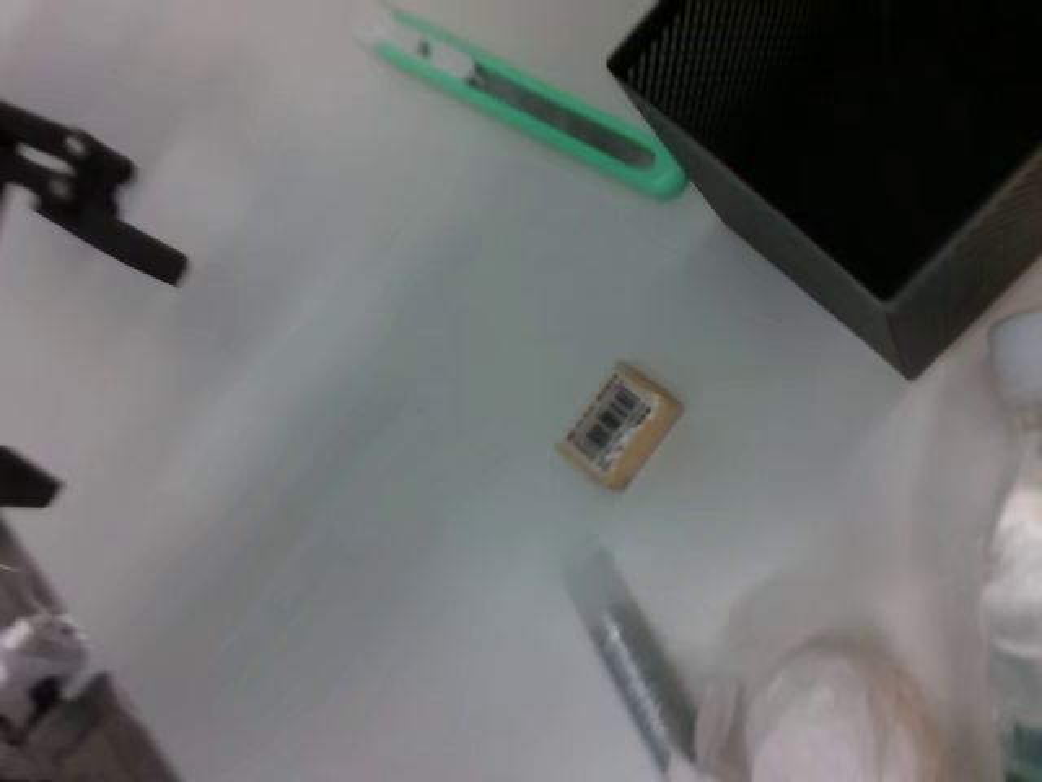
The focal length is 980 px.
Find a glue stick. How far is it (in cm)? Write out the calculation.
Location: (635, 668)
Edges: (609, 675), (660, 648)
Apparent size = √((660 - 609)² + (675 - 648)²) = 58 px
Real size ≈ 1.6 cm
Depth = focal length · real size / apparent size = 980 · 1.6 / 58 = 27.0 cm
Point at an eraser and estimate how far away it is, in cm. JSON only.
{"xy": [619, 427], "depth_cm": 28.0}
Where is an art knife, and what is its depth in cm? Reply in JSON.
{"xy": [529, 106], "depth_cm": 31.6}
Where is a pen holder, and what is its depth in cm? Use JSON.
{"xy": [847, 132], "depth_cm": 27.2}
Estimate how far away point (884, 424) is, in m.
0.264
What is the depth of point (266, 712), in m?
0.326
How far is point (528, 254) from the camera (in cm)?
31.2
